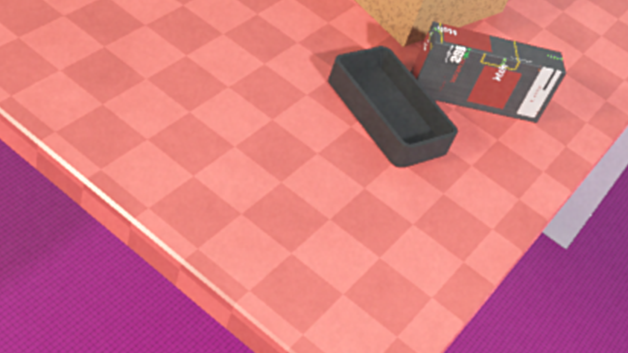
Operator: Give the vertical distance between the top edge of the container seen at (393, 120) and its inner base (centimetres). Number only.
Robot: 2.0
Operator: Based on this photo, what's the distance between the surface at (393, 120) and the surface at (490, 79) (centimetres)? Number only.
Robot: 9.2
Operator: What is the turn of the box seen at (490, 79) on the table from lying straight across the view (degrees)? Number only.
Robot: 2
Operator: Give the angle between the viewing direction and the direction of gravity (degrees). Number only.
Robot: 45
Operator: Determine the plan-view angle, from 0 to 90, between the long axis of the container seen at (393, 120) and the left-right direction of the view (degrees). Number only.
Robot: 58
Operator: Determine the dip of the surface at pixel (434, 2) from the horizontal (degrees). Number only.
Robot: 90
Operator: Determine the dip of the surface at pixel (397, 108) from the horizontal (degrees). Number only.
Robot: 0
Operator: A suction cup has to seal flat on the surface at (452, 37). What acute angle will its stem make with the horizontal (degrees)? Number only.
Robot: 89
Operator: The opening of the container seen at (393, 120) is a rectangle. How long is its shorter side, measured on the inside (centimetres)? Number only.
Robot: 5.1
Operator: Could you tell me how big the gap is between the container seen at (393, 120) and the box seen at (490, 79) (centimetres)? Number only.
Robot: 0.6
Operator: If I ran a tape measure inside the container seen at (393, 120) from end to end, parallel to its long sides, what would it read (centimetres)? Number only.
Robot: 10.3
